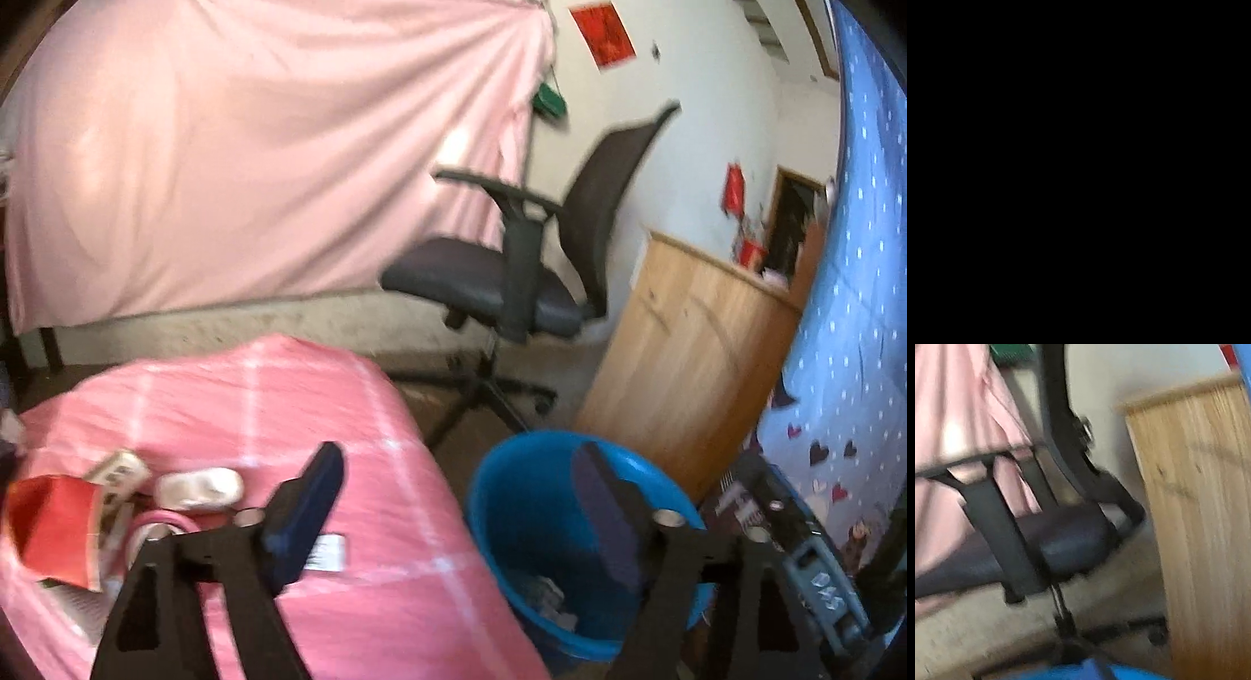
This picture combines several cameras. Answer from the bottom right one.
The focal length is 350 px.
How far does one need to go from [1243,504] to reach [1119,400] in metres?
1.08

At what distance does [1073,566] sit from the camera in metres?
0.61

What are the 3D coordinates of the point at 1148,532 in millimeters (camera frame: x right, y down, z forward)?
(303, 83, 1586)

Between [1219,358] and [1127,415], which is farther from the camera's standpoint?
[1219,358]

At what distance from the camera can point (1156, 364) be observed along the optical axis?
1584 millimetres

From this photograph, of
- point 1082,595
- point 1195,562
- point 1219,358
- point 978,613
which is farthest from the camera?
point 1219,358

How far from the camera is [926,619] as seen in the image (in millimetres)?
1110

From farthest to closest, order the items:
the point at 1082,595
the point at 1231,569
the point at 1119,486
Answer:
the point at 1082,595 → the point at 1119,486 → the point at 1231,569

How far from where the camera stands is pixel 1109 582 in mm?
1478

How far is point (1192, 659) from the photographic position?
0.68 m

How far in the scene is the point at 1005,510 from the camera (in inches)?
21.37

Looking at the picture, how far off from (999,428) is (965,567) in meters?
0.69

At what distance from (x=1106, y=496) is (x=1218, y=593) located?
0.27 m

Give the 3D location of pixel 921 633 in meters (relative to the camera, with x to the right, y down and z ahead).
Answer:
(-0.575, 0.436, 1.100)

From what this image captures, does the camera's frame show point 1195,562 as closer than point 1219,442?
No

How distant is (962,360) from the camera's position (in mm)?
1104

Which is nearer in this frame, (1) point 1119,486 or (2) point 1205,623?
(2) point 1205,623

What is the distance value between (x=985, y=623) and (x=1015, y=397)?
86.6 centimetres

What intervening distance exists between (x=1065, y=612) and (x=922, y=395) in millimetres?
852

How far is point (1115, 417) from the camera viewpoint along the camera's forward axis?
145.5 cm

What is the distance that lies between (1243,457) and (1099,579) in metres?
1.07

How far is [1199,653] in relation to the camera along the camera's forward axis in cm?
66.3

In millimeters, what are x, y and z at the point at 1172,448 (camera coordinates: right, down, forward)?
(157, -111, 583)
